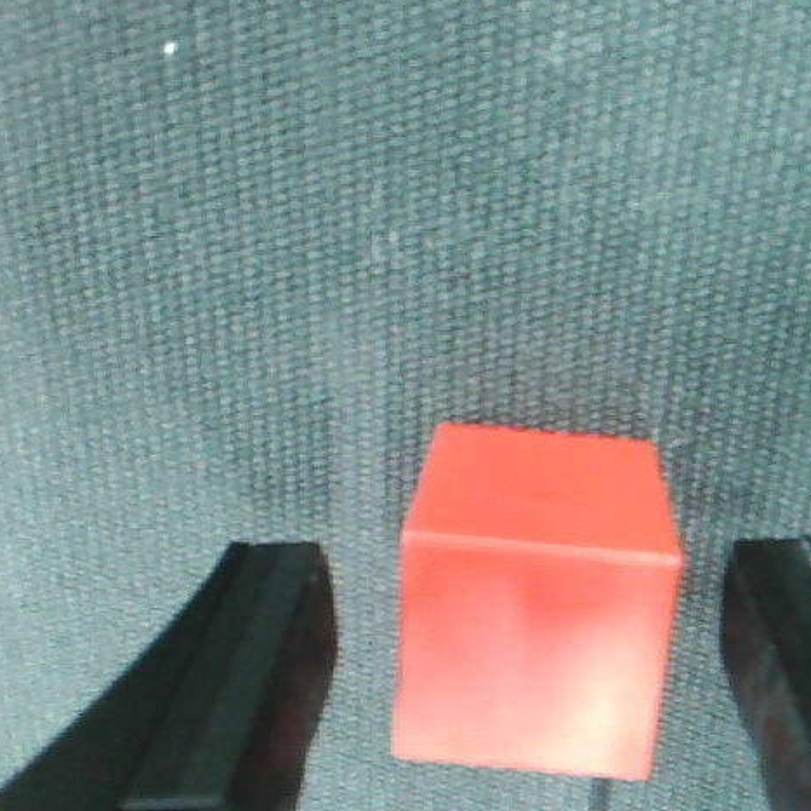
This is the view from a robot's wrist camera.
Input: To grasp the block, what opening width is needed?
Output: Close to 0.033 meters.
